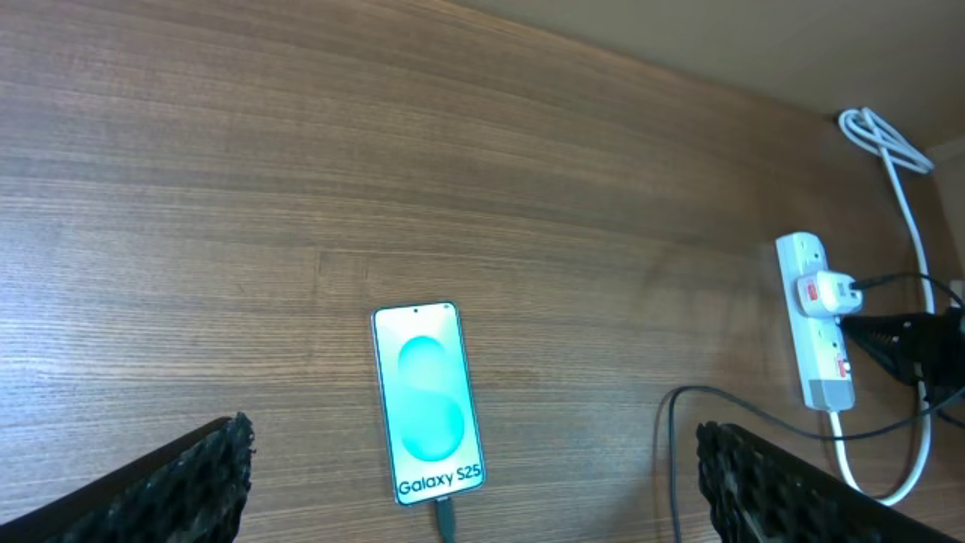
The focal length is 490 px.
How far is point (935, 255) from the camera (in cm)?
73.3
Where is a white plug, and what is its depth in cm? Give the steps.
Position in the image: (830, 296)
Opposite edges: (825, 270), (833, 315)
Apparent size = sqrt((833 - 825)^2 + (315 - 270)^2) = 46 px
True size: about 4.9 cm
Depth = focal length * true size / apparent size = 490 * 4.9 / 46 = 52.2 cm
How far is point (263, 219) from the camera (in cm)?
37.1
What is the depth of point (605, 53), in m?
0.568
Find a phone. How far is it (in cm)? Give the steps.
Position in the image: (438, 462)
Opposite edges: (413, 306), (442, 496)
Apparent size = sqrt((442 - 413)^2 + (496 - 306)^2) = 192 px
True size: about 14.3 cm
Depth = focal length * true size / apparent size = 490 * 14.3 / 192 = 36.5 cm
